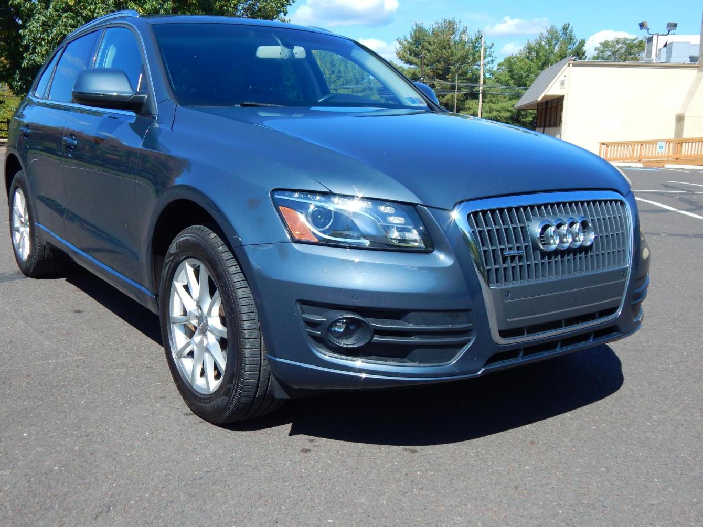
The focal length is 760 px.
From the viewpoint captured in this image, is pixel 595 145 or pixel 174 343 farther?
pixel 595 145

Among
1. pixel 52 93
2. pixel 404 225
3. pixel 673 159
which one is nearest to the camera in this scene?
pixel 404 225

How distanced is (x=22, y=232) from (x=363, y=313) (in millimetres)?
4057

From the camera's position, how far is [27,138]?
208 inches

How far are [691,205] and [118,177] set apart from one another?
33.8ft

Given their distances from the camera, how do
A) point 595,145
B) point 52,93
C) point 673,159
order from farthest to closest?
1. point 595,145
2. point 673,159
3. point 52,93

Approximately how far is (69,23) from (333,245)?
23.6 metres

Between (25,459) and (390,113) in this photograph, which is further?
(390,113)

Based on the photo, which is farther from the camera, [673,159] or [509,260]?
[673,159]

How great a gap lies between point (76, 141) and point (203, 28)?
3.14ft

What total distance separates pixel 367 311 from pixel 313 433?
779 mm

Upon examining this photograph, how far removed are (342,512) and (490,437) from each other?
85cm

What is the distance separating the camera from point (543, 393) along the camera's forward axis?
11.9 feet

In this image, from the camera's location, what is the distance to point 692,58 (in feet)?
187

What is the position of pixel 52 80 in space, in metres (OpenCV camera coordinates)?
(-2.12, -1.30, 5.37)

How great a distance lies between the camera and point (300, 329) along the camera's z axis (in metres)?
2.70

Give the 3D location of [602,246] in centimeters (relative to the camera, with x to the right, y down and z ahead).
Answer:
(100, -7, 307)

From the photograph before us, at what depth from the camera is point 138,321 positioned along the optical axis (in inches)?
186

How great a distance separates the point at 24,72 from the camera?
27580mm

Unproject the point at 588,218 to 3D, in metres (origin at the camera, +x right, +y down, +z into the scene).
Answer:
(0.93, -0.18, 3.01)

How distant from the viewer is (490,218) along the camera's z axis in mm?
2774

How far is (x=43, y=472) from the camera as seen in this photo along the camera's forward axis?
2.78m

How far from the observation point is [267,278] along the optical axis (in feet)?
8.93
